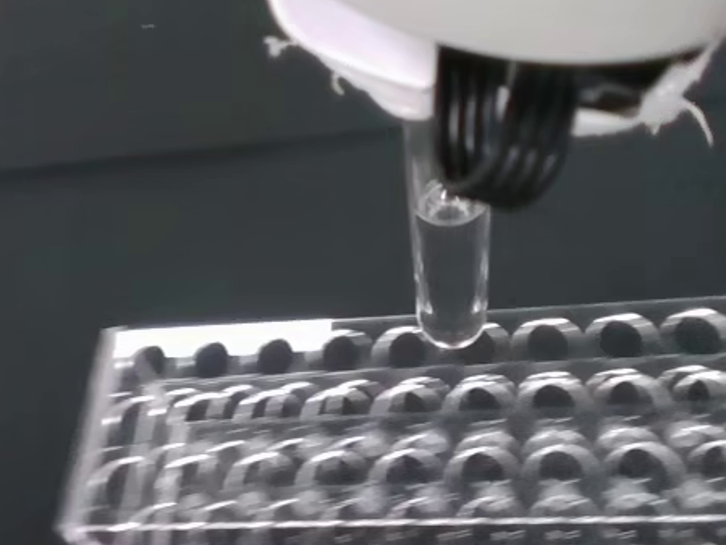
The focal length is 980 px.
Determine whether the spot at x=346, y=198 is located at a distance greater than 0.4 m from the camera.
Yes.
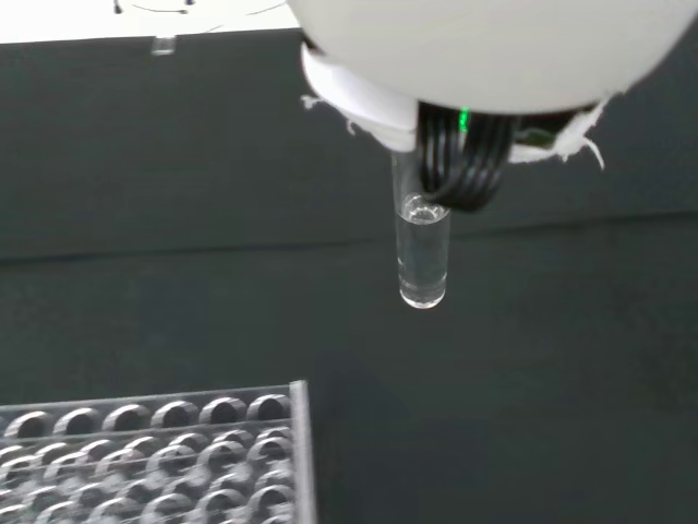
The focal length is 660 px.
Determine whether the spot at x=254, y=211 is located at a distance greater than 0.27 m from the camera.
Yes.
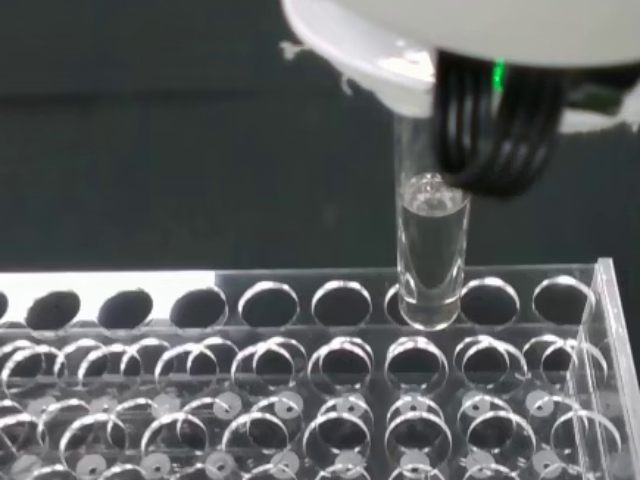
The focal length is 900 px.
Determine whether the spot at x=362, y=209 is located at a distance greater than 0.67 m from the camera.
No.
